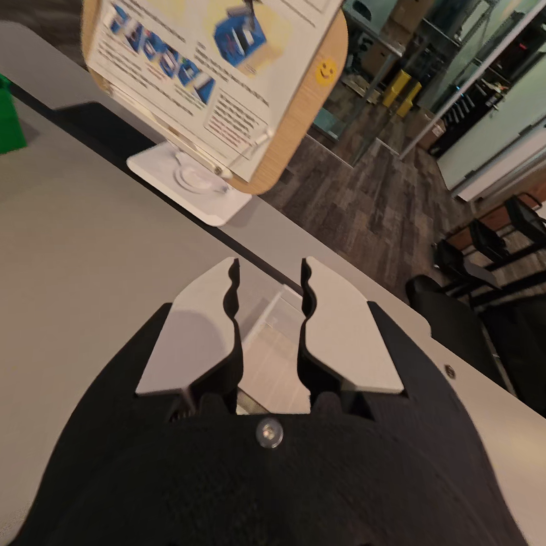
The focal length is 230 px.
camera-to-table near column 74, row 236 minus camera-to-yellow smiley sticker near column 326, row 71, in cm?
approximately 7.8 centimetres

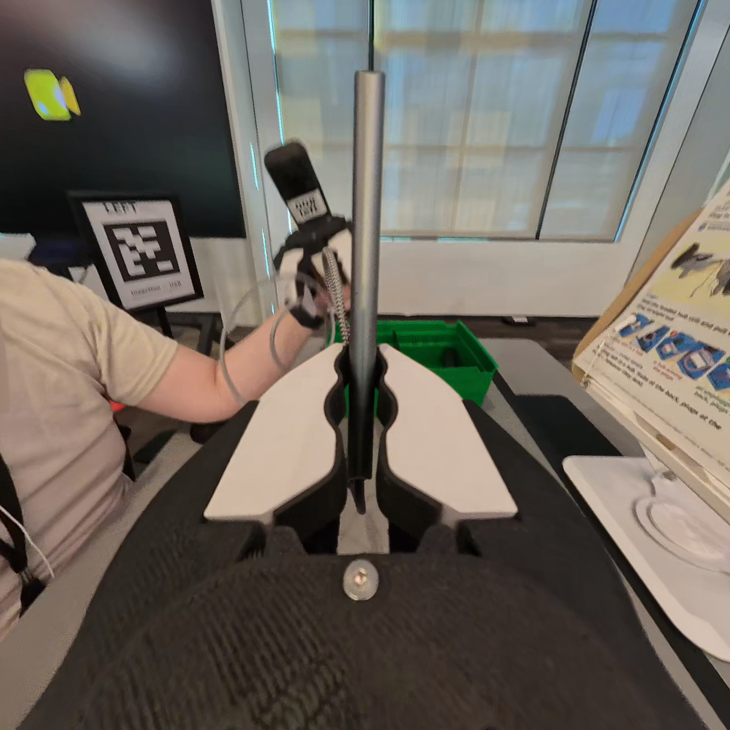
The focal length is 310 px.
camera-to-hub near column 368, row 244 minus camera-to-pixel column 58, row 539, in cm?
approximately -24.0 centimetres

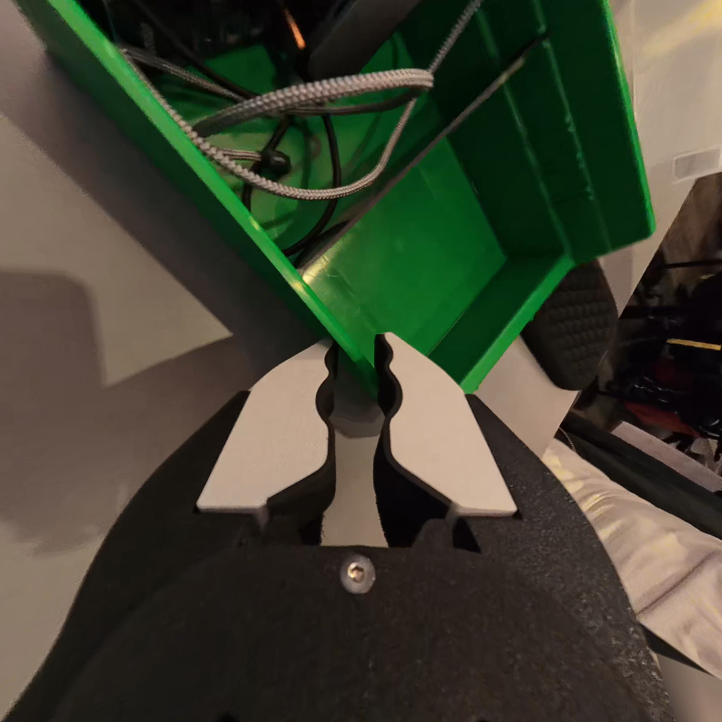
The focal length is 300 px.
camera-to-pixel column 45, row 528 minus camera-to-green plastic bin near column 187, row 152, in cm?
approximately 7.0 centimetres

